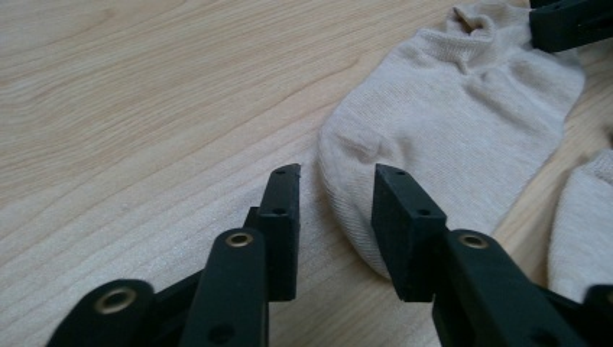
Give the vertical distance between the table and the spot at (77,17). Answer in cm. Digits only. 0.0
